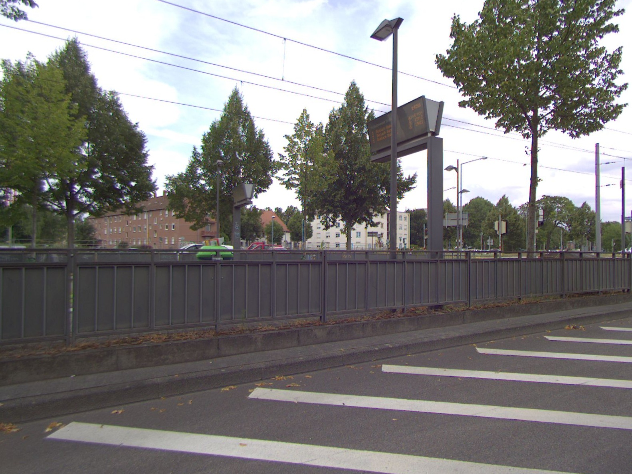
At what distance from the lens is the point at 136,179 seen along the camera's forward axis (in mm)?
24058

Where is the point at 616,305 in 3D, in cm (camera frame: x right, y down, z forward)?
(625, 137, 777)

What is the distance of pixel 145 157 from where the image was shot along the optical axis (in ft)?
87.1

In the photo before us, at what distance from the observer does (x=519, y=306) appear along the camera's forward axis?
7046 millimetres

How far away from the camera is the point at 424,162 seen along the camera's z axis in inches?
255

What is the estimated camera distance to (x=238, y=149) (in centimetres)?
2638

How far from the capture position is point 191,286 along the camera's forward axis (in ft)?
15.0

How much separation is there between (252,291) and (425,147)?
3.67 m

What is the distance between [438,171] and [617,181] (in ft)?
20.1

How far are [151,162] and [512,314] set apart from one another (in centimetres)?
2617

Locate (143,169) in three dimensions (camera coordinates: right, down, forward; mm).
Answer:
(-10554, -3983, 24875)

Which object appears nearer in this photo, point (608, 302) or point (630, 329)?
point (630, 329)

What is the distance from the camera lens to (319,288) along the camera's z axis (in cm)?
531

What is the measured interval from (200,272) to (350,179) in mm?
28050

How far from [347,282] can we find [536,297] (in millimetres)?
4400

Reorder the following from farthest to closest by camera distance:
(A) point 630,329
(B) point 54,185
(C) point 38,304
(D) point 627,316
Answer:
(B) point 54,185, (D) point 627,316, (A) point 630,329, (C) point 38,304

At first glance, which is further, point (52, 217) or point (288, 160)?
point (52, 217)

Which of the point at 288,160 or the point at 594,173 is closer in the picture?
the point at 288,160

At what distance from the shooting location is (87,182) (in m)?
23.0

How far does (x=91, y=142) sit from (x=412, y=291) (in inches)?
915

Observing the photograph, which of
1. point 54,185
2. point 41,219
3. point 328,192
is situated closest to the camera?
point 54,185

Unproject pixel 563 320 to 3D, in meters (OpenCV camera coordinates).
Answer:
(4.45, 1.45, 6.77)

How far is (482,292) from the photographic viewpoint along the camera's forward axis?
22.4 feet
